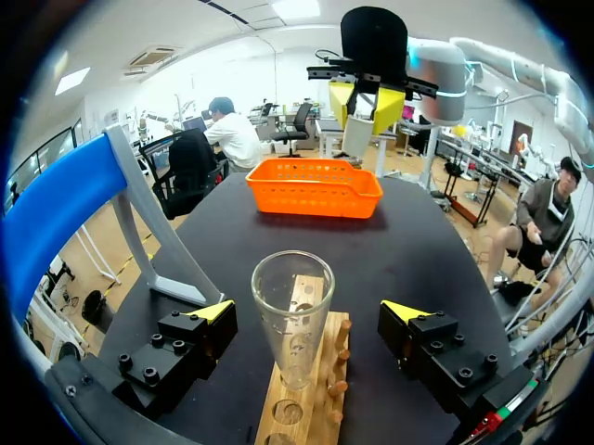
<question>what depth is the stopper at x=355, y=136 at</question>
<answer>113 millimetres</answer>
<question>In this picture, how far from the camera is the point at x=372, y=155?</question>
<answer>3468 millimetres</answer>
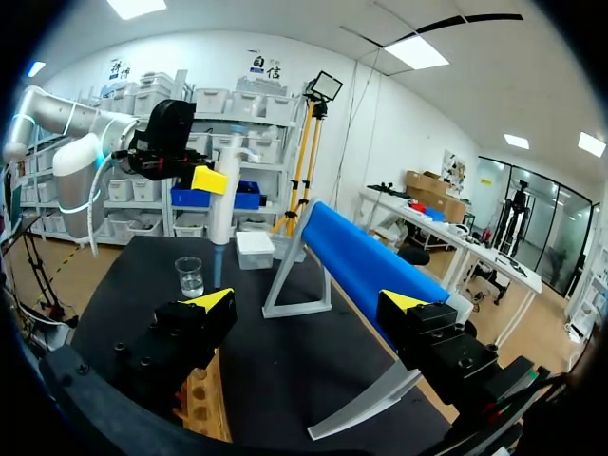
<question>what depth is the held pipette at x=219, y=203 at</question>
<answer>219 millimetres</answer>
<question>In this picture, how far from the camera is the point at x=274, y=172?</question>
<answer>2307 millimetres</answer>
